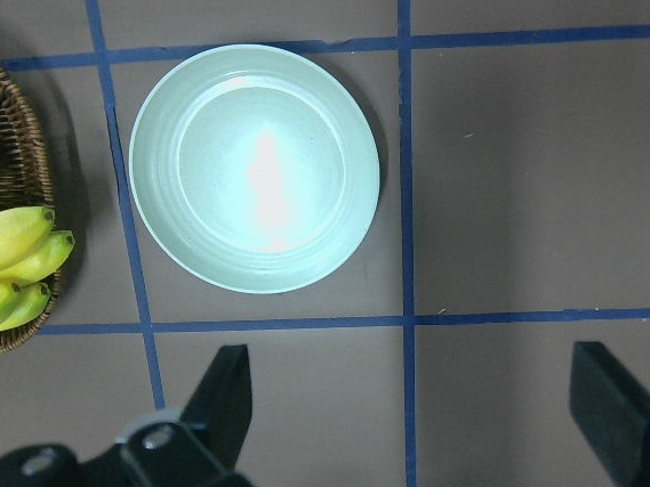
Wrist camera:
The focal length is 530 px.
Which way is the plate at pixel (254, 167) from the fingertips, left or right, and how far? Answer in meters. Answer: It's 0.114 meters to the left.
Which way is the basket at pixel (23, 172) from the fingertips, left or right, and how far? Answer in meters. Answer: It's 0.303 meters to the left.
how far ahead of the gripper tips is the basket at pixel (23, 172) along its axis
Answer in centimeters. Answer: 28.1 centimeters forward.
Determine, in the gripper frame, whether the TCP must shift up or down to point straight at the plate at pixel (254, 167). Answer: Go up.
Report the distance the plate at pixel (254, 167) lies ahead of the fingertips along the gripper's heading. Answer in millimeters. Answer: 286 millimeters in the pointing direction.
